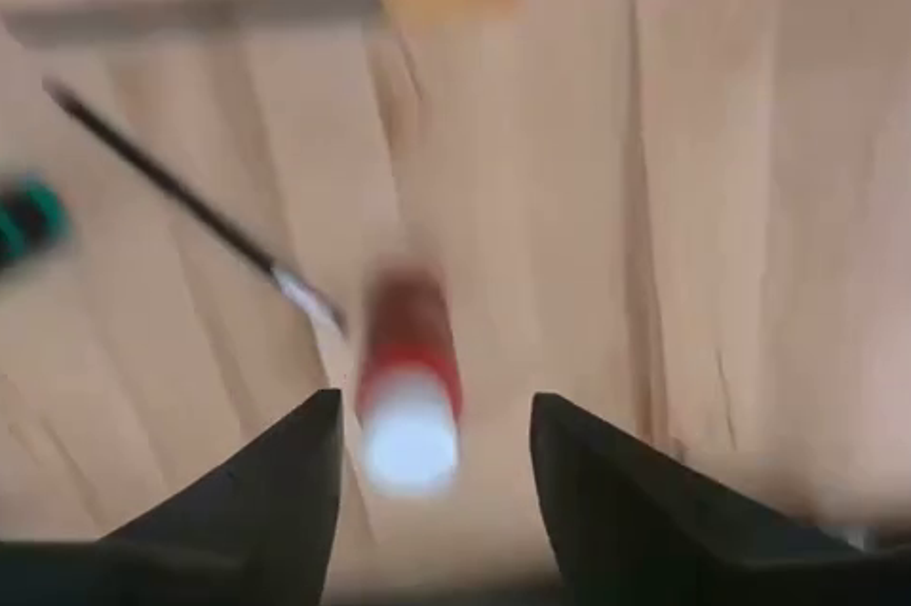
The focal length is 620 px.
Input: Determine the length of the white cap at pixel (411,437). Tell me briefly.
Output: 3.6 cm.
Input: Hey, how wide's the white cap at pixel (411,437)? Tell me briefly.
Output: Best guess: 2.5 cm.
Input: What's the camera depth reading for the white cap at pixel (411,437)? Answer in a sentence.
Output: It's roughly 16.8 cm from the lens.
